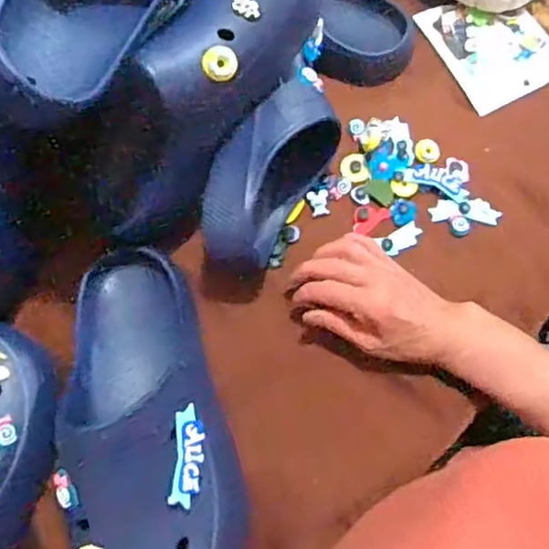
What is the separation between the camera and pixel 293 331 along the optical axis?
539 mm

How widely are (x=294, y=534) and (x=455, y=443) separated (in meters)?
0.14

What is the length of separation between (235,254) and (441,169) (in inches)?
8.09

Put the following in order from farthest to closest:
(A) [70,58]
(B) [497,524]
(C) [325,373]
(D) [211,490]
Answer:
(C) [325,373] → (D) [211,490] → (A) [70,58] → (B) [497,524]

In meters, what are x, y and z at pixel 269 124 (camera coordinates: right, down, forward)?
(-0.004, -0.124, 0.505)

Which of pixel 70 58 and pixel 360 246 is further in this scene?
pixel 360 246

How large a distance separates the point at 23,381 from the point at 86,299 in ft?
0.24

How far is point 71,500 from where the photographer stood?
0.45m

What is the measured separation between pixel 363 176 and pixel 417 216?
0.07 m

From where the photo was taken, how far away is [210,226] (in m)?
0.53

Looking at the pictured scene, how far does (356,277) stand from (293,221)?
0.10 meters

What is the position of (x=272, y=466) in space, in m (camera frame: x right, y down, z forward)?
(0.001, 0.148, 0.515)

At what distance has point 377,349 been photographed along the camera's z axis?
0.49m

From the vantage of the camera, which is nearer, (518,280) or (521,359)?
(521,359)

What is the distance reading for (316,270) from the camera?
1.639 ft

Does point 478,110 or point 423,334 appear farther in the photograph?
point 478,110

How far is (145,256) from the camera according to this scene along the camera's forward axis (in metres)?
0.54

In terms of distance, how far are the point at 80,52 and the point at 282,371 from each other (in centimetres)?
29.1

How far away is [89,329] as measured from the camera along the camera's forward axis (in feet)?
1.74

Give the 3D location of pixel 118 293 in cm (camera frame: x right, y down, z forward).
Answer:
(-12.5, 1.3, 53.4)

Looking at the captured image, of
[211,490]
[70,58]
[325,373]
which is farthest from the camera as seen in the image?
[325,373]

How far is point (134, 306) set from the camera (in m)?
0.53

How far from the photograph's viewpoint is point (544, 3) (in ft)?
2.02
